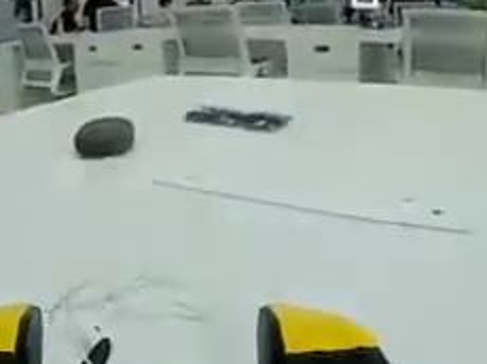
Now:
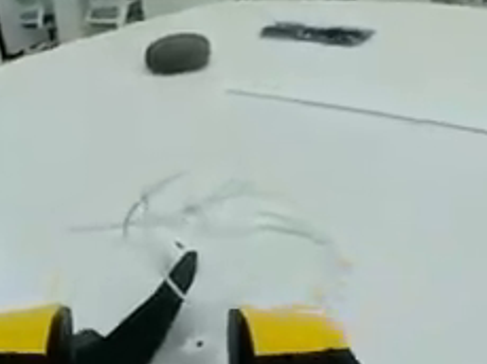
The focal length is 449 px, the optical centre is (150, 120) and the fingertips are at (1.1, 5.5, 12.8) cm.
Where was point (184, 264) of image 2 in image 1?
[100, 347]
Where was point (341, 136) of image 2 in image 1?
[249, 229]
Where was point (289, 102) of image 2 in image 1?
[208, 194]
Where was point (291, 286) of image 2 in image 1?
out of view
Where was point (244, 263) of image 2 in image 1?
[152, 347]
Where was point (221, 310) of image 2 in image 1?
out of view
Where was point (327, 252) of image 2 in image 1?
[227, 339]
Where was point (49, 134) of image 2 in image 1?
out of view
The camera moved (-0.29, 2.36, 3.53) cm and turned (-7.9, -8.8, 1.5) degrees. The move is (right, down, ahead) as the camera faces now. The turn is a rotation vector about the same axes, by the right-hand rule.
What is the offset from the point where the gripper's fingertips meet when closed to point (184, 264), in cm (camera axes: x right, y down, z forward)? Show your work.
Match in image 1: (100, 347)
Lens distortion: too large to triangulate
Depth by eye: about 16.2 cm
Right of the camera: about 1.3 cm
Down from the camera: about 5.4 cm
From the fingertips = (right, down, depth) - fingertips = (1.3, 5.4, 16.2) - (1.1, 5.5, 12.8) = (0.2, -0.1, 3.4) cm
Between the fingers? no
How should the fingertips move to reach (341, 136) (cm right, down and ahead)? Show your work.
Match in image 1: (249, 229)
Lens distortion: too large to triangulate
Depth by eye: about 27.8 cm
Right of the camera: about 12.7 cm
Down from the camera: about 1.1 cm
From the fingertips = (right, down, depth) - fingertips = (12.7, 1.1, 27.8) - (1.1, 5.5, 12.8) = (11.6, -4.4, 15.0) cm
Between the fingers? no
